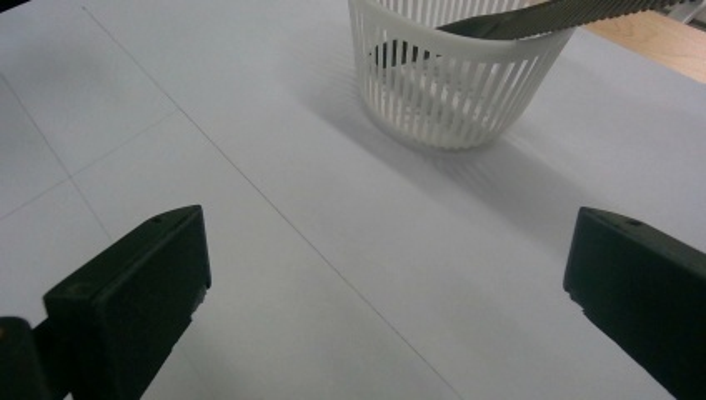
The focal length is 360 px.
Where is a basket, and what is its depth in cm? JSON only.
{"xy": [447, 97], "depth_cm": 20.8}
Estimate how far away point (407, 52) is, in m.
0.197
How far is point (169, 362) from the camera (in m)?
0.197
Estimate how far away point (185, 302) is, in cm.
8.0
